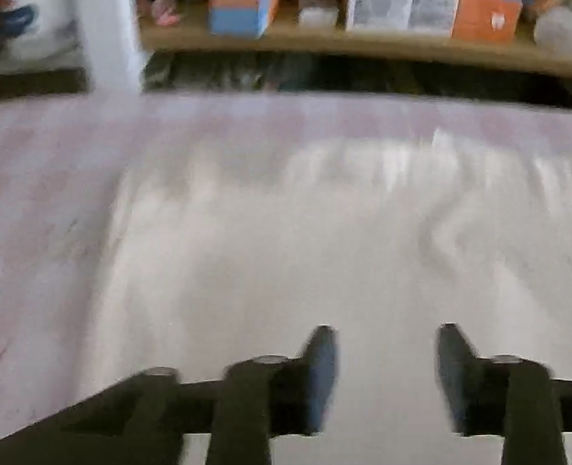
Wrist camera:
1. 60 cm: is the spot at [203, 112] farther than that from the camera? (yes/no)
no
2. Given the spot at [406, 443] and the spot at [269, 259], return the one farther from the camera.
the spot at [269, 259]
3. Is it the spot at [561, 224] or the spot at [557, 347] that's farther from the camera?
the spot at [561, 224]
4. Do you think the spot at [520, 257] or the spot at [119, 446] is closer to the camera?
the spot at [119, 446]
